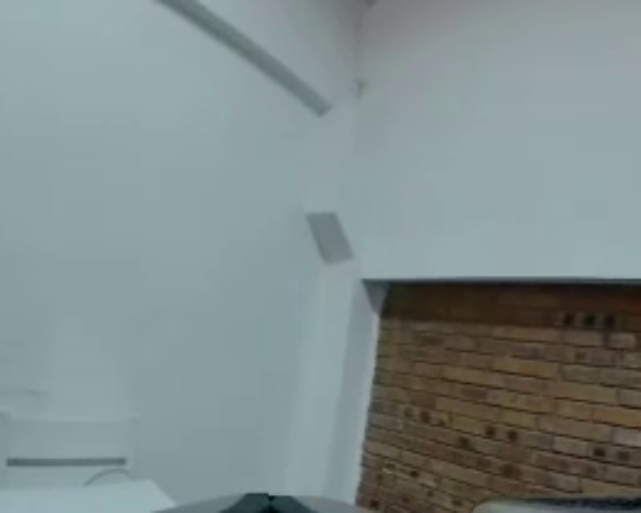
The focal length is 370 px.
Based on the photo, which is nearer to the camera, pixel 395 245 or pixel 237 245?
pixel 237 245

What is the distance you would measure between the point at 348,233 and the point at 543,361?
2.743ft

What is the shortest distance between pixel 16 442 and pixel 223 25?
137.8 cm

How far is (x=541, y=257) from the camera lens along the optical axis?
3.689 feet

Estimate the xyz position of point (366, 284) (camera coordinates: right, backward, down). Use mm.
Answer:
(187, -1527, 114)

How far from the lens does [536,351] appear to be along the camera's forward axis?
118.1 cm

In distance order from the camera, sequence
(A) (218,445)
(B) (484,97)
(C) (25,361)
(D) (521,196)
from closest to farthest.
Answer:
(C) (25,361) → (A) (218,445) → (D) (521,196) → (B) (484,97)

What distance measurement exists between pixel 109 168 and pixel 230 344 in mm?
640

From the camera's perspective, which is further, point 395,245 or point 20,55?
point 395,245

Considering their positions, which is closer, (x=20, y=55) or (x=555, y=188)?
(x=20, y=55)

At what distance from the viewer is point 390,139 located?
1569 millimetres

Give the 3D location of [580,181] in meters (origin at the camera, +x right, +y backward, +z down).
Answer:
(0.831, -1.107, -0.257)

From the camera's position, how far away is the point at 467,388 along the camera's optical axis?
1.279 meters

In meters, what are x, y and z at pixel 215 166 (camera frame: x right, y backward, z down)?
(-0.325, -1.147, -0.291)

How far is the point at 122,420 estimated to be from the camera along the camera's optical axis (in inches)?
32.16

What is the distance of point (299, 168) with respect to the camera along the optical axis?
58.19 inches

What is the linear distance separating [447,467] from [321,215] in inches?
41.60

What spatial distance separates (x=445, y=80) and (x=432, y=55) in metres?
0.164

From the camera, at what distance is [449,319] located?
4.604ft

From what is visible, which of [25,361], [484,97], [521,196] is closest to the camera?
[25,361]

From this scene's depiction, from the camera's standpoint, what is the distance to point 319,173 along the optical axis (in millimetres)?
1555

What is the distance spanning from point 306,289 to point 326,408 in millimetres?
470

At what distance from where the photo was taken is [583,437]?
3.291ft
